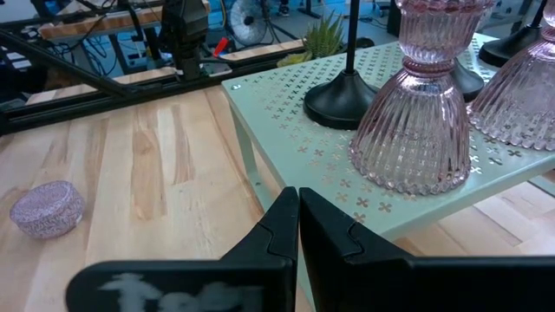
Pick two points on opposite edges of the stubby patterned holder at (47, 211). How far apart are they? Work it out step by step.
Real size: about 6.3 cm
Edges: (32, 190), (66, 232)
Size in the image = sqrt((66 - 32)^2 + (232 - 190)^2) = 54 px
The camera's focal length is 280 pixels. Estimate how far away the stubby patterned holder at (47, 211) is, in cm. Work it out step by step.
Distance = focal length * real size / size in the image = 280 * 6.3 / 54 = 32.7 cm
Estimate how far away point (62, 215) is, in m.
0.308
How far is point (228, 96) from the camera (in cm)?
26.9
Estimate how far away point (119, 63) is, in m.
2.460
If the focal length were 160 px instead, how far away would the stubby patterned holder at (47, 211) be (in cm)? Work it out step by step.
Distance = focal length * real size / size in the image = 160 * 6.3 / 54 = 18.7 cm
